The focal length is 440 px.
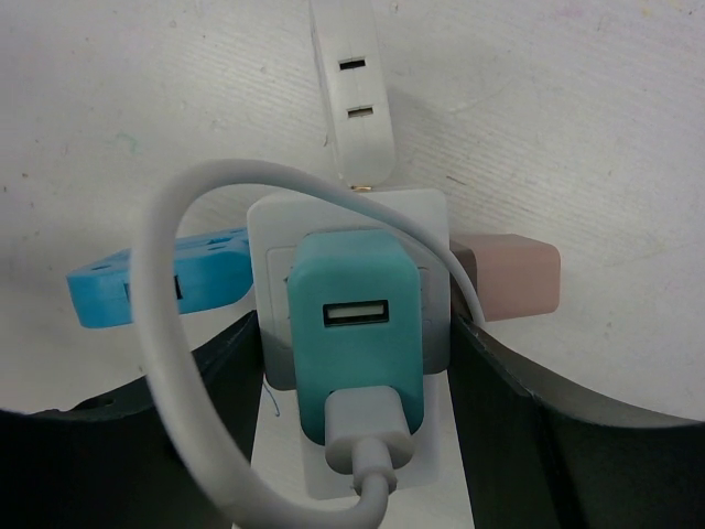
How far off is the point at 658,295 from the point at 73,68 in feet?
1.002

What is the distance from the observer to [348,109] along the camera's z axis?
0.392ft

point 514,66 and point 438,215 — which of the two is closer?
point 438,215

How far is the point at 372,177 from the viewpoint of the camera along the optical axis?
5.00 inches

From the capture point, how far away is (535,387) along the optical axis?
8.2cm

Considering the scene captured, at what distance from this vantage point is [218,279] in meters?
0.128

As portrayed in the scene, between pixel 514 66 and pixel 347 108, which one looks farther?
pixel 514 66

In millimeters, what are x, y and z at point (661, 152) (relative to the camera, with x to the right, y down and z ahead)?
(129, -51, 184)

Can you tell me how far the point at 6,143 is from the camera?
23.3 centimetres

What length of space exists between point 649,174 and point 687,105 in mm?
31

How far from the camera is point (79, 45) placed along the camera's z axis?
219mm

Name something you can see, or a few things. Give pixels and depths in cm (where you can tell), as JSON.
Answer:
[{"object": "white slotted block", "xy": [355, 88], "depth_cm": 11.8}, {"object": "blue adapter", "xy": [111, 289], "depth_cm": 12.3}, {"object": "socket", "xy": [425, 222], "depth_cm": 12.5}, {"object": "pinkish block", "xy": [512, 276], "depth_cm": 14.9}, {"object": "teal plug", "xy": [355, 289], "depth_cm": 9.9}, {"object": "white cable", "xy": [165, 332]}]

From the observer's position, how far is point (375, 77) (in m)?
0.118

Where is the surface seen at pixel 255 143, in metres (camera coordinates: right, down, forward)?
(-0.052, -0.062, 0.211)

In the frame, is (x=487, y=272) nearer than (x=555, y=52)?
Yes

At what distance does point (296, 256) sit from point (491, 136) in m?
0.127

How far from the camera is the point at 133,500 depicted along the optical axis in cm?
6.6

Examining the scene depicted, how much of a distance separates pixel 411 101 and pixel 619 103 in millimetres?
89
